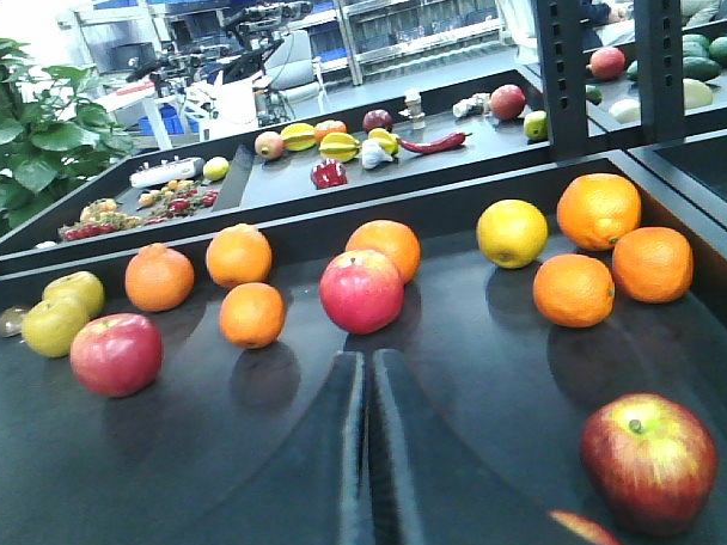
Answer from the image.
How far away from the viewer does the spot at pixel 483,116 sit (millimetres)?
1451mm
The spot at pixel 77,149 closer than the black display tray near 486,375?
nope
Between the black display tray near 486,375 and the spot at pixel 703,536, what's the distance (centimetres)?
22.4cm
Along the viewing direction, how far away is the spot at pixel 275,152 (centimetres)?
156.3cm
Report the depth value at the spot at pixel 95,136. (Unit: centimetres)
235.8cm
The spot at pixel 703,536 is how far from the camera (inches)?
14.6in
